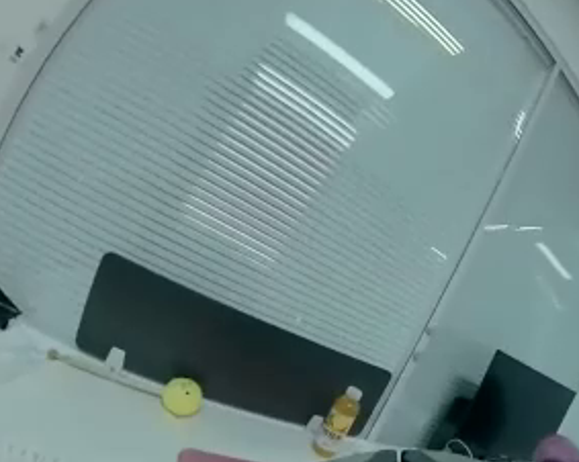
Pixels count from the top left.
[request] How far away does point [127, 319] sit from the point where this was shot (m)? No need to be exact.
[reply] approx. 0.67 metres
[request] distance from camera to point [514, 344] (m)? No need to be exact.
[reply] approx. 0.89 metres
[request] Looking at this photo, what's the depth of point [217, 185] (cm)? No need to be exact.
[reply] approx. 73 centimetres
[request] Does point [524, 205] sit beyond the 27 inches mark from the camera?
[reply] yes
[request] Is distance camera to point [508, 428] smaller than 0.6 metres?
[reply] no
